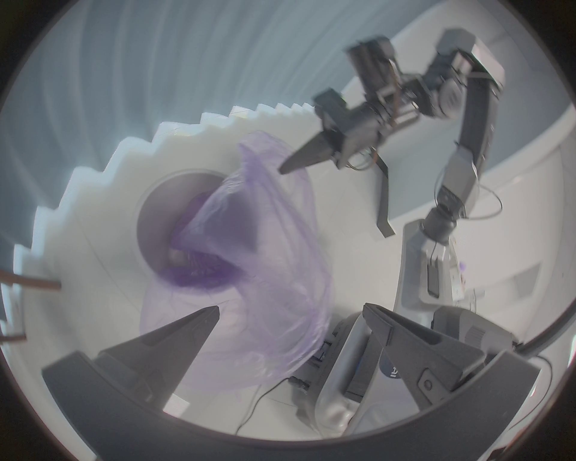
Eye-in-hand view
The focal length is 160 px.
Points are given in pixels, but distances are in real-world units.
1. Next, the distance between the spot at pixel (344,199) and the spot at pixel (418,290). Tell me briefly.
Estimated: 741 millimeters.
2. Next, the distance between the spot at pixel (268,97) and the spot at pixel (286,103). Tell me briefly.
Estimated: 214 millimeters.
3. Next, the distance between the spot at pixel (377,301) and the spot at pixel (379,229). Tell me briefly.
Estimated: 517 millimeters.
4. Farther one, the spot at pixel (286,103) or the spot at pixel (377,301)? Tell me briefly.
The spot at pixel (286,103).
